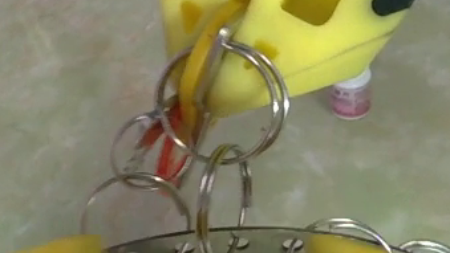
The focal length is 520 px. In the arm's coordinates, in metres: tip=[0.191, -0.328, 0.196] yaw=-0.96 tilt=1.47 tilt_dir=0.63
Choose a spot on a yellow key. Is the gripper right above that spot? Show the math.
Yellow key: pixel (199, 72)
Going straight down, the gripper lands: below the picture
Offset right in the picture ≈ 0.004 m
Offset up in the picture ≈ 0.017 m
Picture right, in the arm's axes = (cos(yaw), sin(yaw)) = (cos(-0.96), sin(-0.96)) = (0.574, -0.819)
Picture up, in the arm's axes = (-sin(yaw), cos(yaw)) = (0.819, 0.574)
Move = offset right · picture right + offset up · picture up = 0.004 · (0.574, -0.819) + 0.017 · (0.819, 0.574) = (0.016, 0.006) m
New position = tip + move = (0.191, -0.328) + (0.016, 0.006) = (0.207, -0.322) m
Length of the move = √(0.016² + 0.006²) = 0.017 m
Lined up (within 0.02 m)? 0.017 < 0.02, so yes
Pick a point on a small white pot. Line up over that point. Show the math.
Small white pot: pixel (352, 96)
Going straight down, the gripper lands: below the picture
Offset right in the picture ≈ 0.068 m
Offset up in the picture ≈ 0.217 m
Picture right, in the arm's axes = (cos(yaw), sin(yaw)) = (cos(-0.96), sin(-0.96)) = (0.574, -0.819)
Picture up, in the arm's axes = (-sin(yaw), cos(yaw)) = (0.819, 0.574)
Move = offset right · picture right + offset up · picture up = 0.068 · (0.574, -0.819) + 0.217 · (0.819, 0.574) = (0.217, 0.069) m
New position = tip + move = (0.191, -0.328) + (0.217, 0.069) = (0.408, -0.259) m
Length of the move = √(0.217² + 0.069²) = 0.228 m
Lined up before the move (within 0.02 m)? 0.228 ≥ 0.02, so no
